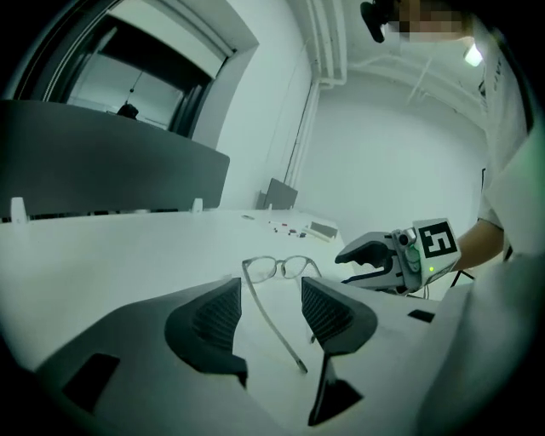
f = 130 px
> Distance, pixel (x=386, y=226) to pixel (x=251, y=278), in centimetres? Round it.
182 centimeters
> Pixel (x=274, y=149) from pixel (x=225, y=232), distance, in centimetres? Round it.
98 centimeters
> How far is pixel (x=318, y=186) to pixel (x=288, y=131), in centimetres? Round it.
79 centimeters
